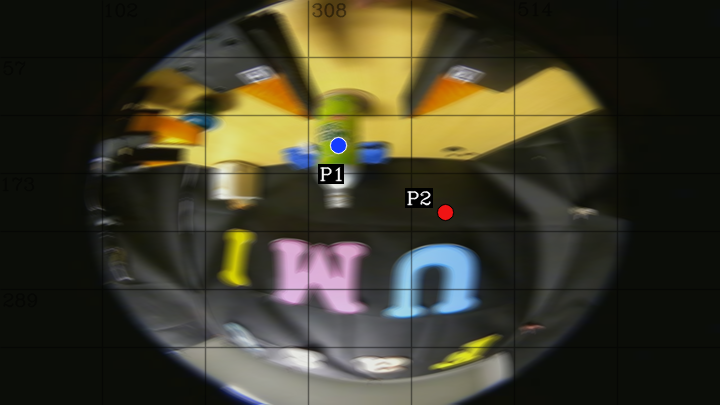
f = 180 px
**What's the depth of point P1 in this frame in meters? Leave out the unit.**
0.216

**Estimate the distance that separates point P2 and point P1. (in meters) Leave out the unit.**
0.468

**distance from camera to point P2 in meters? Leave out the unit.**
0.547

